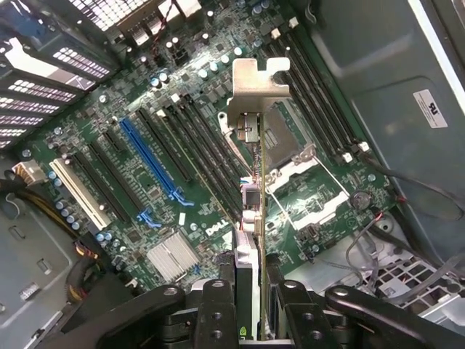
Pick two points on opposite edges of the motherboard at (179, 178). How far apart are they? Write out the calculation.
Actual size ≈ 30.9 cm
Edge pixels: (93, 233), (334, 82)
Size in pixels = √((334 - 93)² + (233 - 82)²) = 284 px
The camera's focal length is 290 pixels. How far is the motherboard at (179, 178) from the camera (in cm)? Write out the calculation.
Depth = focal length × actual size / size in pixels = 290 × 30.9 / 284 = 31.6 cm
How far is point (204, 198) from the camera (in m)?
0.31
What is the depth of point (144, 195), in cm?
31.1
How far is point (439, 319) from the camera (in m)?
0.26
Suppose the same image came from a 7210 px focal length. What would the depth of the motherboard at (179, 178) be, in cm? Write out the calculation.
Depth = focal length × actual size / size in pixels = 7210 × 30.9 / 284 = 784.5 cm
